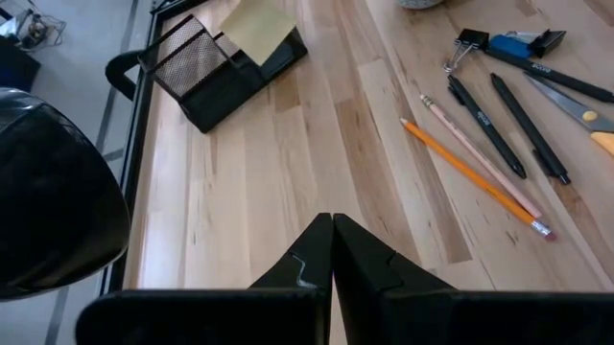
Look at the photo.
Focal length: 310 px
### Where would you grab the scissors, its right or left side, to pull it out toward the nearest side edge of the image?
right

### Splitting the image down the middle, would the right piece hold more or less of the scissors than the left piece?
more

